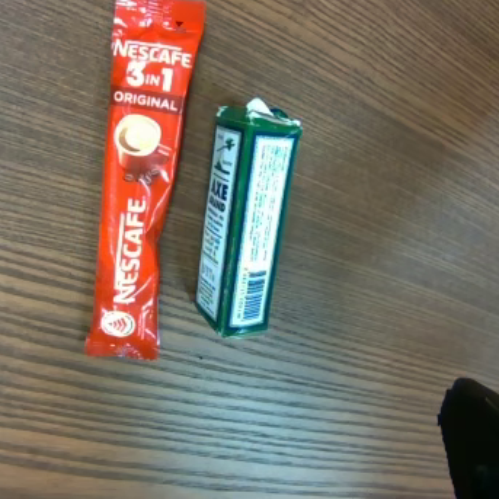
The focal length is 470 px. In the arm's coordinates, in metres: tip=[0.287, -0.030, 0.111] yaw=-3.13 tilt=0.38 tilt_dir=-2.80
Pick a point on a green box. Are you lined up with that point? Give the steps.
Green box: pixel (256, 140)
Going straight down, the gripper lands at: (111, 231)
Offset right in the image: about 0.054 m
Offset up in the image: about 0.039 m
Image right, in the arm's axes = (cos(yaw), sin(yaw)) = (cos(-3.13), sin(-3.13)) = (-1.000, -0.012)
Image up, in the arm's axes = (-sin(yaw), cos(yaw)) = (0.012, -1.000)
Move = offset right * image right + offset up * image up = 0.054 * (-1.000, -0.012) + 0.039 * (0.012, -1.000) = (-0.054, -0.040) m
Goal = tip + move = (0.287, -0.030) + (-0.054, -0.040) = (0.233, -0.070) m
Length of the move = sqrt((-0.054)^2 + (-0.040)^2) = 0.067 m
Lined up (within 0.02 m)? 0.067 >= 0.02, so no
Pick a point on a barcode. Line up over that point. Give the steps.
Barcode: pixel (259, 275)
Going straight down, the gripper lands at: (111, 231)
Offset right in the image: about 0.060 m
Offset up in the image: about -0.020 m
Image right, in the arm's axes = (cos(yaw), sin(yaw)) = (cos(-3.13), sin(-3.13)) = (-1.000, -0.012)
Image up, in the arm's axes = (-sin(yaw), cos(yaw)) = (0.012, -1.000)
Move = offset right * image right + offset up * image up = 0.060 * (-1.000, -0.012) + (-0.020) * (0.012, -1.000) = (-0.060, 0.019) m
Goal = tip + move = (0.287, -0.030) + (-0.060, 0.019) = (0.227, -0.011) m
Length of the move = sqrt((-0.060)^2 + 0.019^2) = 0.063 m
Already lined up (within 0.02 m)? 0.063 >= 0.02, so no
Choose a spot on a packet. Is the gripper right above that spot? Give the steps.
Packet: pixel (156, 21)
Going straight down, the gripper lands at: (111, 231)
Offset right in the image: about 0.022 m
Offset up in the image: about 0.083 m
Image right, in the arm's axes = (cos(yaw), sin(yaw)) = (cos(-3.13), sin(-3.13)) = (-1.000, -0.012)
Image up, in the arm's axes = (-sin(yaw), cos(yaw)) = (0.012, -1.000)
Move = offset right * image right + offset up * image up = 0.022 * (-1.000, -0.012) + 0.083 * (0.012, -1.000) = (-0.021, -0.083) m
Goal = tip + move = (0.287, -0.030) + (-0.021, -0.083) = (0.266, -0.113) m
Length of the move = sqrt((-0.021)^2 + (-0.083)^2) = 0.086 m
Lined up (within 0.02 m)? 0.086 >= 0.02, so no
